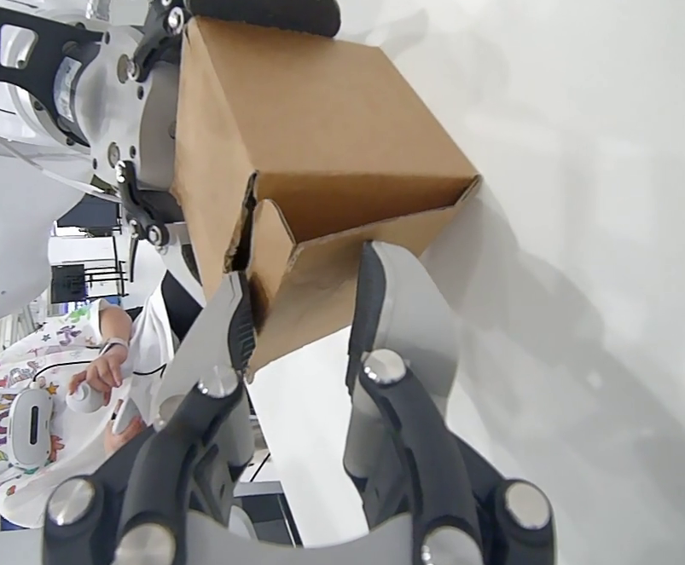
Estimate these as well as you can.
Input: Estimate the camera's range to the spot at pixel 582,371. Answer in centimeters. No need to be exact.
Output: Approximately 11cm.
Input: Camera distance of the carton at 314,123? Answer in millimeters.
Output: Approximately 118mm.
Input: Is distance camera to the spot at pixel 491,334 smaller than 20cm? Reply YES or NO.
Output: YES.
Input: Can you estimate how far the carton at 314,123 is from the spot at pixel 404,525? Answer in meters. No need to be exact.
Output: Approximately 0.10m.
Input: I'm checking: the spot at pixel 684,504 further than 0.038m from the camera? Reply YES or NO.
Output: YES.
